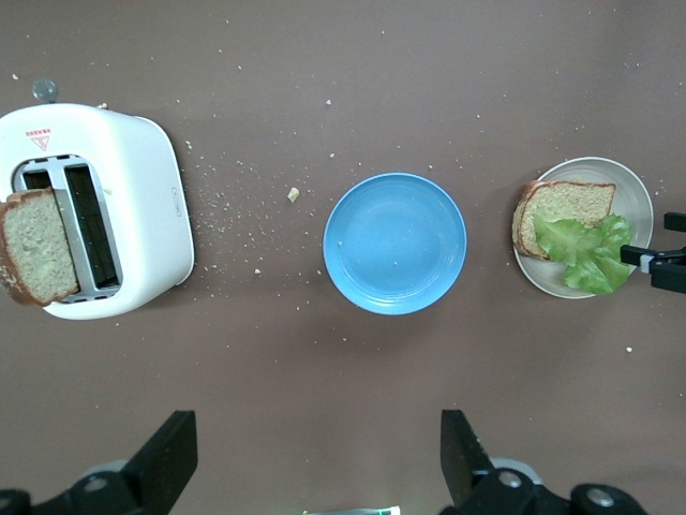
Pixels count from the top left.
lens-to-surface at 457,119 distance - 22 inches
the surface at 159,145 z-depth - 20 inches
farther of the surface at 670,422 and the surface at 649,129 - The surface at 670,422
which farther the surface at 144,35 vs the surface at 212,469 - The surface at 212,469
